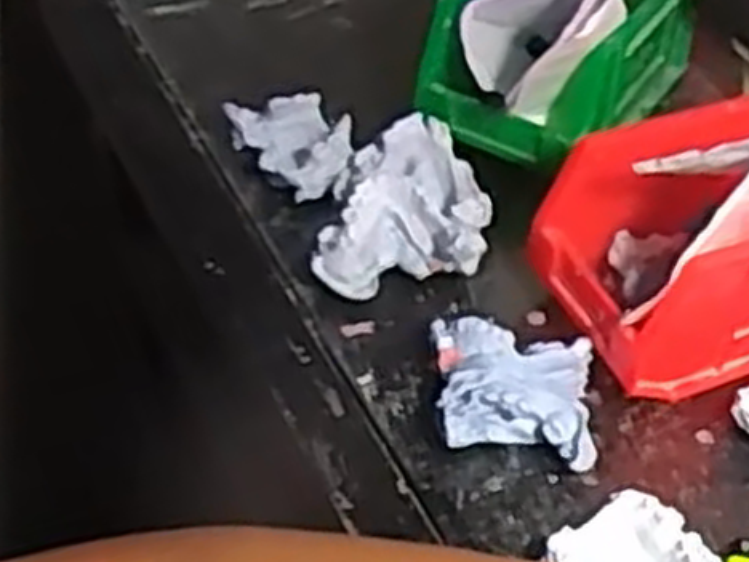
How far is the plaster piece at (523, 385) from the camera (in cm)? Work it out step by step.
Opposite edges: (436, 404), (588, 404)
True size ~ 6.8 cm
Apparent size = 588 - 436 = 152 px
Focal length ~ 1240 px
Distance from the camera = focal length * true size / apparent size = 1240 * 6.8 / 152 = 55.5 cm
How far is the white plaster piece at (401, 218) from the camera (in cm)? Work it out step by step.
Opposite edges: (416, 113), (416, 279)
True size ~ 8.4 cm
Apparent size = 279 - 113 = 166 px
Distance from the camera = focal length * true size / apparent size = 1240 * 8.4 / 166 = 62.7 cm
